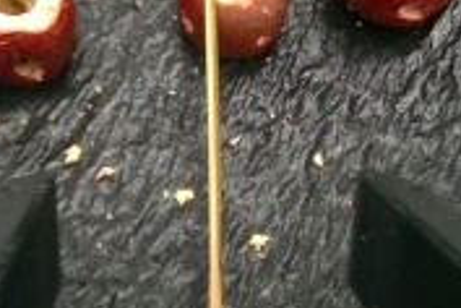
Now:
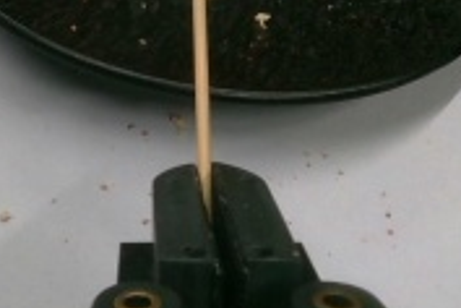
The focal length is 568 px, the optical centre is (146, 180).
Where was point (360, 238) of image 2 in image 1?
out of view
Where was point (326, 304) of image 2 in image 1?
on the gripper
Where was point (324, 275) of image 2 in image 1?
out of view
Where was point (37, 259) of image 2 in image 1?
out of view
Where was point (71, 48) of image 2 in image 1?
out of view
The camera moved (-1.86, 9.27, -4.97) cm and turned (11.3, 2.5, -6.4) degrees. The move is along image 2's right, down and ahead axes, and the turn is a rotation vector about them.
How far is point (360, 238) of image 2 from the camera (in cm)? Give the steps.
In image 1: out of view, so can't triangulate
Estimated depth: about 15.1 cm
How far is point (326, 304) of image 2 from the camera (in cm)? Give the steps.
In image 1: it moves with the camera, so can't triangulate
Estimated depth: about 7.2 cm
